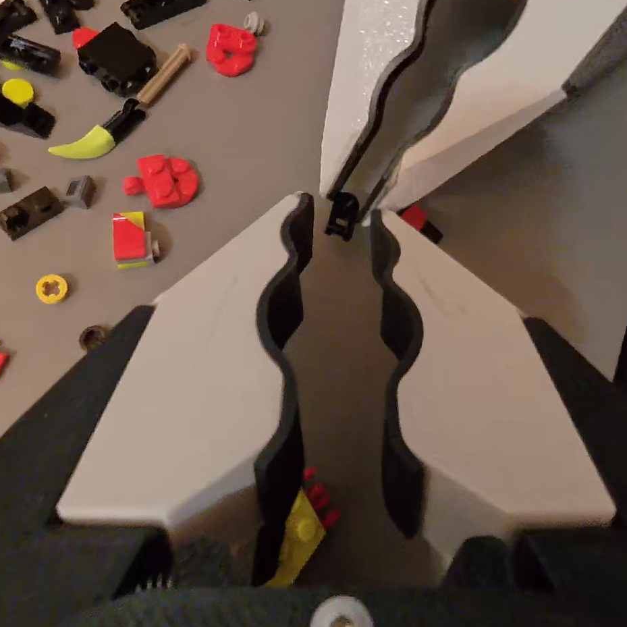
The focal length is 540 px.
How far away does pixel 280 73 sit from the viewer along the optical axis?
19.0cm

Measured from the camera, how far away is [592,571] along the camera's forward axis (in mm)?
60

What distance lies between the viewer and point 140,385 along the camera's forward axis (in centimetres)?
8.4

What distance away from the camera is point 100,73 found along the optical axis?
0.167 metres

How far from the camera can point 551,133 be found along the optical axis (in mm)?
218

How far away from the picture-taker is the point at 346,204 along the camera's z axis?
15.9 centimetres

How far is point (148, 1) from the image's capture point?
0.583ft

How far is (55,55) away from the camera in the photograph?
0.164 metres
